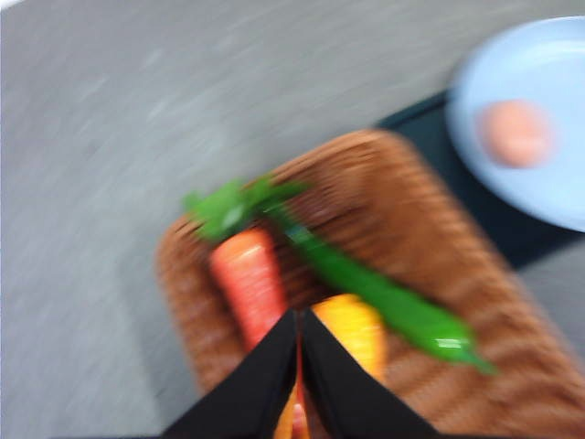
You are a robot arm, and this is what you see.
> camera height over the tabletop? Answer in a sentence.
The camera is 32.6 cm above the tabletop.
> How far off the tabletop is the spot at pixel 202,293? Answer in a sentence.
Measured up from the tabletop, the spot at pixel 202,293 is at 5.1 cm.
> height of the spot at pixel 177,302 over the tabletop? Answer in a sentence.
Relative to the tabletop, the height of the spot at pixel 177,302 is 6.8 cm.
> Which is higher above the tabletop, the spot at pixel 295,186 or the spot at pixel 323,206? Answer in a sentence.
The one that's higher is the spot at pixel 295,186.
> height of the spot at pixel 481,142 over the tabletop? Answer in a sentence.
Measured up from the tabletop, the spot at pixel 481,142 is at 1.6 cm.
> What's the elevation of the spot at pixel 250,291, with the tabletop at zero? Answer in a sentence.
Measured up from the tabletop, the spot at pixel 250,291 is at 6.2 cm.
